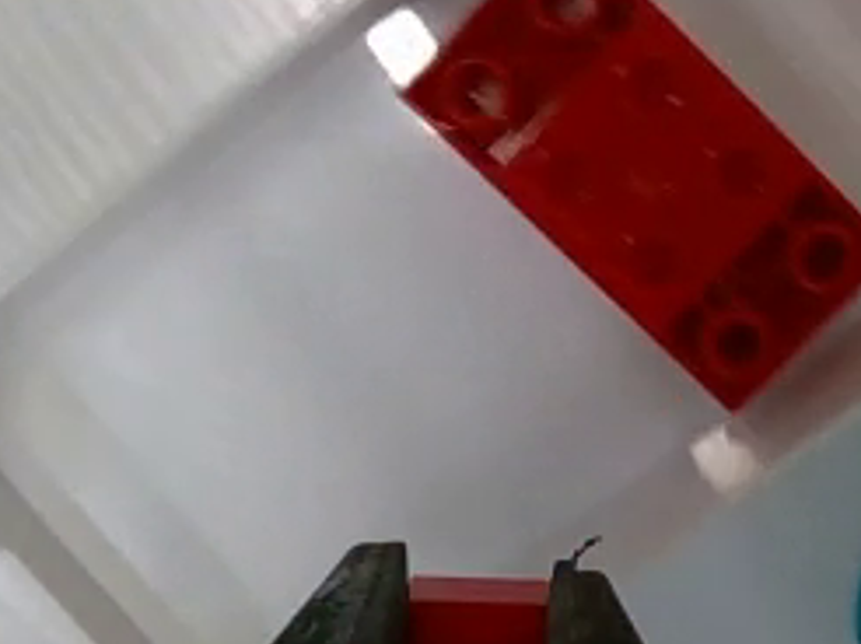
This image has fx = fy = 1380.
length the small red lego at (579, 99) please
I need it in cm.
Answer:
Lengthwise, the small red lego at (579, 99) comes in at around 6.2 cm.
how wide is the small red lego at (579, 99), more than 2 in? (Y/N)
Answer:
N.
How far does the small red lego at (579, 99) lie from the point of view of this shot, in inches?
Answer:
The small red lego at (579, 99) has a depth from the camera of 7.1 in.
